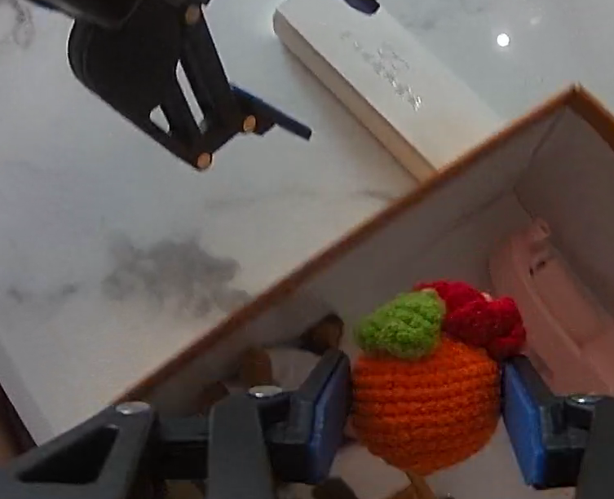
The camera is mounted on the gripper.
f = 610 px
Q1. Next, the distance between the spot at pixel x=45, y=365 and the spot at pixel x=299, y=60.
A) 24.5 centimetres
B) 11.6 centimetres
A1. A

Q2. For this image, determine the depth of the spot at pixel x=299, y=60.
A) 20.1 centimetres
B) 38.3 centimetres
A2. B

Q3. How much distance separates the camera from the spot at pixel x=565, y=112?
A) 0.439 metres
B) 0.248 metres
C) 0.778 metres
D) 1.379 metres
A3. B

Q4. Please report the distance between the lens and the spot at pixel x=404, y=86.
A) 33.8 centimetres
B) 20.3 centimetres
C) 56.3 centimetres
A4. A

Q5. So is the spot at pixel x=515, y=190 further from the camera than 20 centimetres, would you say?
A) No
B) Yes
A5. B

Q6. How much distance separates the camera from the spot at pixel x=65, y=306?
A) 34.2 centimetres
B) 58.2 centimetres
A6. A

